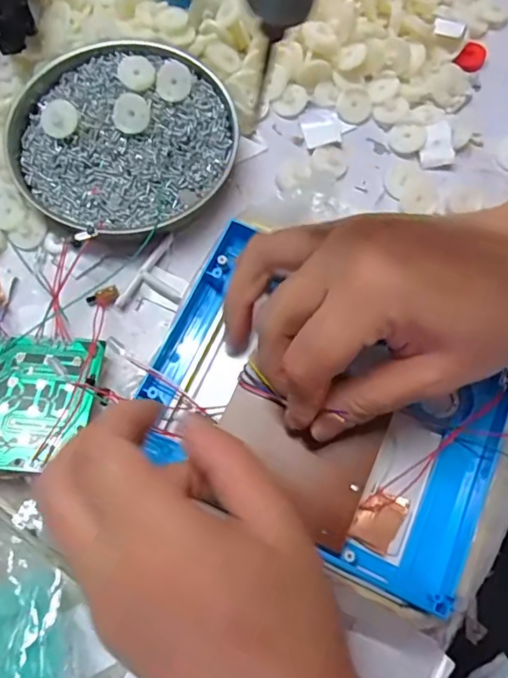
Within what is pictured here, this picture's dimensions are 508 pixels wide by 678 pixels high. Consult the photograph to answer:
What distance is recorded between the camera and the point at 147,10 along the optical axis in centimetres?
34.5

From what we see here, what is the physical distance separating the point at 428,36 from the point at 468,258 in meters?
0.232

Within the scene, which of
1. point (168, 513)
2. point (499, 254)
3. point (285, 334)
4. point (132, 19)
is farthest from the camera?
point (132, 19)

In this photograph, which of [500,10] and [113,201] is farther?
[500,10]

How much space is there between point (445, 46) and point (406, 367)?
26.3 cm

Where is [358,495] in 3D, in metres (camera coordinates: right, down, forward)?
(0.047, 0.070, 0.247)

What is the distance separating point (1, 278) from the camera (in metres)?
0.313

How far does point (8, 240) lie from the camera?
1.047ft

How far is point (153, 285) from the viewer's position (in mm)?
312

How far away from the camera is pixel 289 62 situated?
0.351 meters

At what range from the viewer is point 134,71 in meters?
0.338

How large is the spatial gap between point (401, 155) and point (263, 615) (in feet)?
0.941

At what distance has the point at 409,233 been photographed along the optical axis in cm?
20.2

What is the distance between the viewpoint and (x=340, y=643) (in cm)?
18.2

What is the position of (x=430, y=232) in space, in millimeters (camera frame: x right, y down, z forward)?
(65, -39, 201)

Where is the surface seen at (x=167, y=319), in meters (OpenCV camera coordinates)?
(-0.050, -0.011, 0.310)

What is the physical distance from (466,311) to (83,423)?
0.605 feet

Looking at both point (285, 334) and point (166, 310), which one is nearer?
point (285, 334)

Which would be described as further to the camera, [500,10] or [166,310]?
[500,10]

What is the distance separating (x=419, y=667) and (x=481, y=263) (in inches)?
7.36

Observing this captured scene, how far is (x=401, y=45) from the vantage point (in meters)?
0.347

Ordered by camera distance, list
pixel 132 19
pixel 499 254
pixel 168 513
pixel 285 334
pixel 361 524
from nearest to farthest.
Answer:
pixel 168 513
pixel 499 254
pixel 285 334
pixel 361 524
pixel 132 19

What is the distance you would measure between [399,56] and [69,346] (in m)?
0.277
